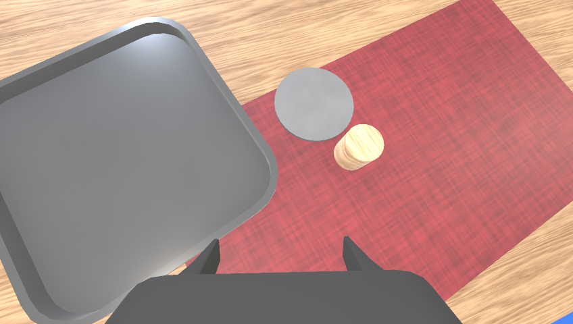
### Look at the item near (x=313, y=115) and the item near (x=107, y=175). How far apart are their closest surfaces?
Approximately 2.7 cm.

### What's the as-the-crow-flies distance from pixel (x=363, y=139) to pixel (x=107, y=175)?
Approximately 23.8 cm.

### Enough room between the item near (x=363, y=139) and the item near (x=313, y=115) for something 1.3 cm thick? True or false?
False.

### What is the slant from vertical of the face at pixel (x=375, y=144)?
Approximately 90°.

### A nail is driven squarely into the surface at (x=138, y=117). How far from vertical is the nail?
Approximately 0°.

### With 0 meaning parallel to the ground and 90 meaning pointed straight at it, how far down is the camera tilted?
Approximately 76°.

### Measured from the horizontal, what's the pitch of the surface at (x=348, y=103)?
Approximately 0°.

